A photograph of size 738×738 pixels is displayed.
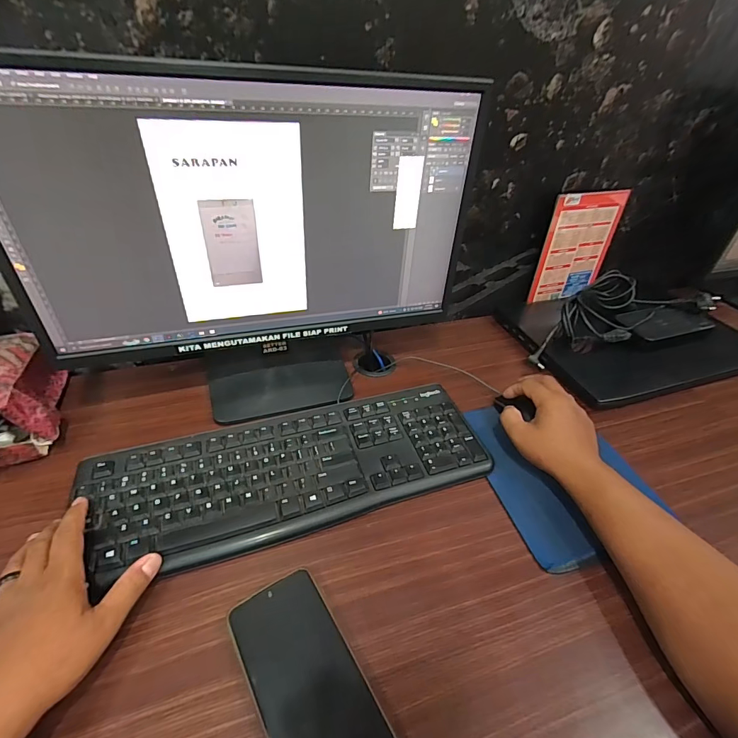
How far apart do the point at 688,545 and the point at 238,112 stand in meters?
0.553

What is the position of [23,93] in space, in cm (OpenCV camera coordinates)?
(-27.5, -21.9, 31.7)

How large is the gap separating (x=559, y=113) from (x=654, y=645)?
644 millimetres

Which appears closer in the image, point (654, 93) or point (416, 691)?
point (416, 691)

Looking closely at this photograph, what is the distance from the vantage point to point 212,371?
576 millimetres

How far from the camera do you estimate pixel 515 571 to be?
0.382 metres

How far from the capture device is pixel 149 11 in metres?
0.380

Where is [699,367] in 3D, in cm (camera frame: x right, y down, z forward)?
(56.1, -0.2, 67.6)

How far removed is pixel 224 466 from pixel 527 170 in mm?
601

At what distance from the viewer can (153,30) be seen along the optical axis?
0.388m

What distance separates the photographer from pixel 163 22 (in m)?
0.387

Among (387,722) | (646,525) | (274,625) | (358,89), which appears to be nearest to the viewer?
(387,722)

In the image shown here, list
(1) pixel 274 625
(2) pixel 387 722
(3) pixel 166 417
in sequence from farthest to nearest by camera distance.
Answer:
(3) pixel 166 417
(1) pixel 274 625
(2) pixel 387 722

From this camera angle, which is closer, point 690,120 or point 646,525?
point 646,525

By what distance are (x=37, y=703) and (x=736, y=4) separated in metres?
1.060

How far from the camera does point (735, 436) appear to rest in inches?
19.93

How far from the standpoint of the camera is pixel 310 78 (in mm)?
384

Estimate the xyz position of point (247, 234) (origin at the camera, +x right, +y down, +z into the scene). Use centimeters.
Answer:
(-13.3, -14.8, 43.5)

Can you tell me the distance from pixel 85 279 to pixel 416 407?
0.440 m

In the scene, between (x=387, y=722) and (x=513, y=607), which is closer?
(x=387, y=722)

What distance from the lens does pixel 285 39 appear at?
42.5 centimetres

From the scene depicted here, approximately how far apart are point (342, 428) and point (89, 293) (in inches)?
13.97

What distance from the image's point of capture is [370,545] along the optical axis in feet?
1.289
